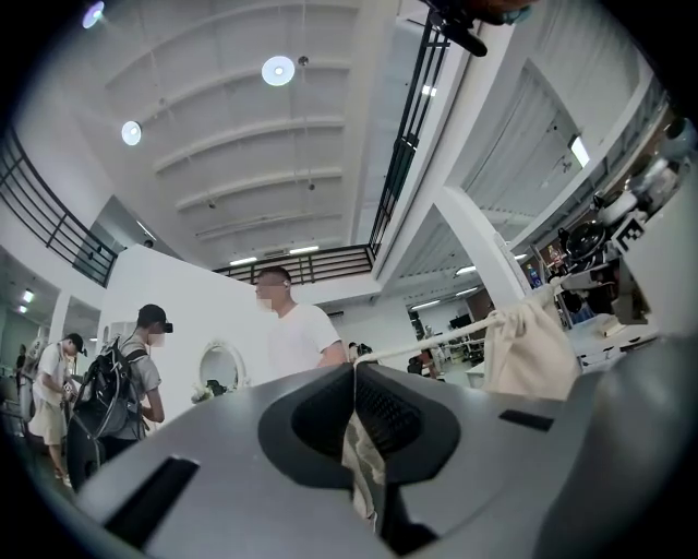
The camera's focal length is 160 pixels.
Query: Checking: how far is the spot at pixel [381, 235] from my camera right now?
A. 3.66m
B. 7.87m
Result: A. 3.66m
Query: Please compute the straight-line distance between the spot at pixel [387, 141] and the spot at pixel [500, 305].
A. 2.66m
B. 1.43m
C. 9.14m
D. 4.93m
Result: D. 4.93m
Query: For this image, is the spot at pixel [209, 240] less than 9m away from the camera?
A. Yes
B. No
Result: A. Yes
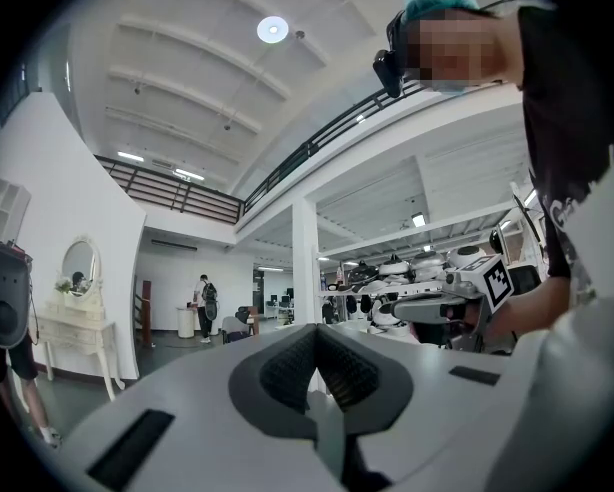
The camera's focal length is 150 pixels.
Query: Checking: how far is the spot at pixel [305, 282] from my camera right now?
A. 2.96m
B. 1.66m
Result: B. 1.66m
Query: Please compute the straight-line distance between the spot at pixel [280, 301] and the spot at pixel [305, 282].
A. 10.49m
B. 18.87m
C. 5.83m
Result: C. 5.83m
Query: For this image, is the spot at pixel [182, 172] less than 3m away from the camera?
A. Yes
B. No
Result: B. No
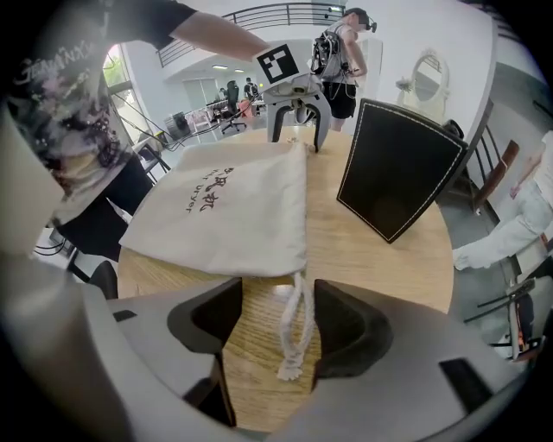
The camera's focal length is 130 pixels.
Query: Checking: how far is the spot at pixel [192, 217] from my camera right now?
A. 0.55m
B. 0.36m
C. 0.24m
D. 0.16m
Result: D. 0.16m
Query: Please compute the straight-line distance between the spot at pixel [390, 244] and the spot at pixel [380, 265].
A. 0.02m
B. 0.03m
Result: B. 0.03m
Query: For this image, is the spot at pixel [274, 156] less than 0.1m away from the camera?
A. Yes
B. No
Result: B. No
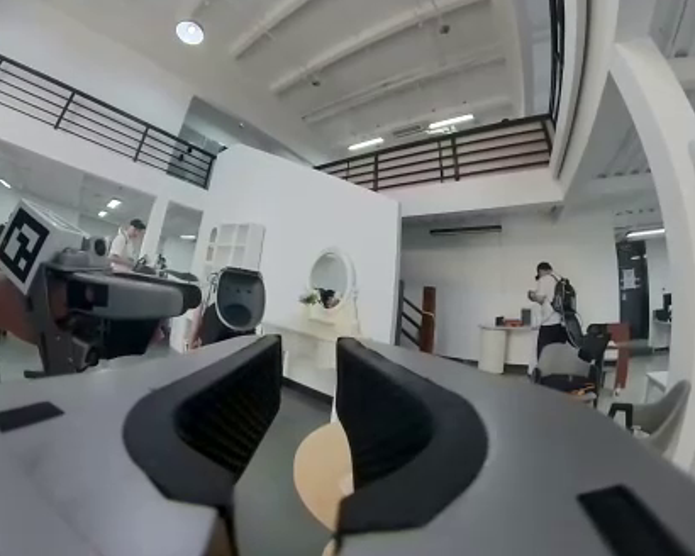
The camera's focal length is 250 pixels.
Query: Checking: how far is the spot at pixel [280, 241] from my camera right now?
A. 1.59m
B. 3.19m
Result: B. 3.19m
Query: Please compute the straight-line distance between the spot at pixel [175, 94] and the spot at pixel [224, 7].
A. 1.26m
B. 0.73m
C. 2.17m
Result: C. 2.17m
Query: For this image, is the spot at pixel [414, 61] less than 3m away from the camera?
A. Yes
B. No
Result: B. No
